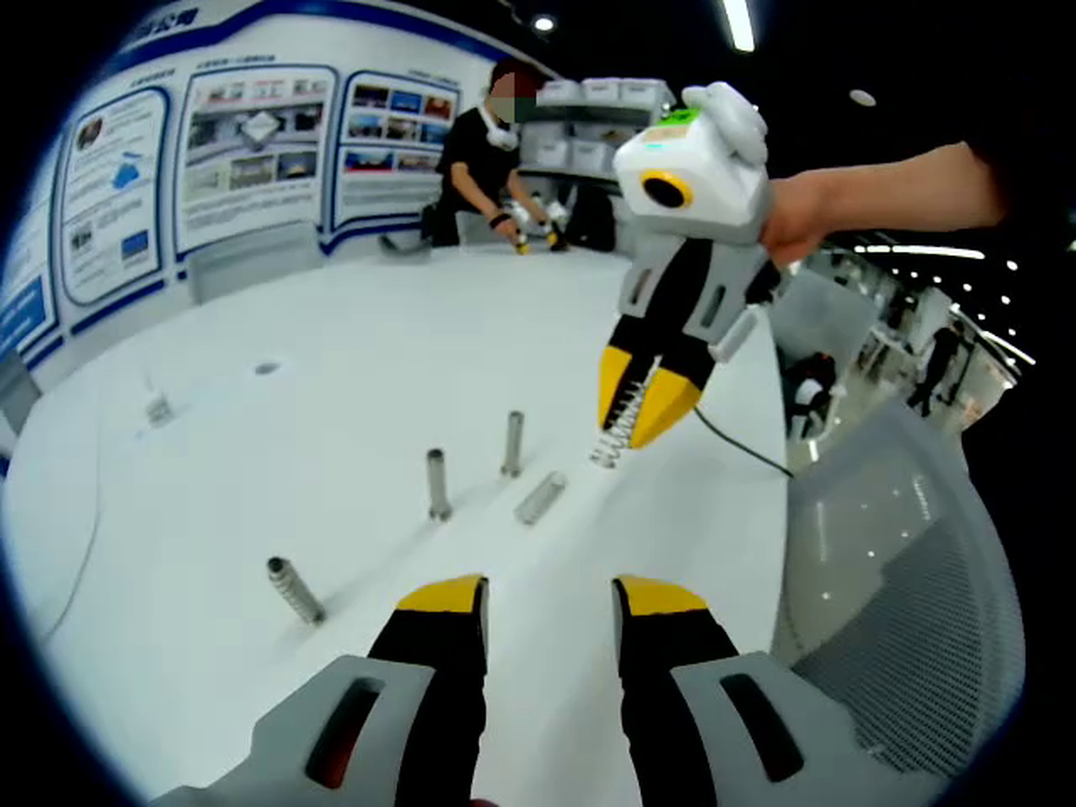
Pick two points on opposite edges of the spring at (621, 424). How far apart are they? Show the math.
Real span ~ 5.3 cm
Edges: (601, 466), (643, 382)
Span in the image = sqrt((643 - 601)**2 + (466 - 382)**2) = 94 px
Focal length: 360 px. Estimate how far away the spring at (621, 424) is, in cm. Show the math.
Depth = focal length * real span / span in the image = 360 * 5.3 / 94 = 20.3 cm
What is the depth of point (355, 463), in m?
0.268
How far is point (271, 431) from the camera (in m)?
0.275
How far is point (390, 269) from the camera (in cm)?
85.2
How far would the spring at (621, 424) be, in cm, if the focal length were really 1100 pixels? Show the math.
Depth = focal length * real span / span in the image = 1100 * 5.3 / 94 = 62.0 cm
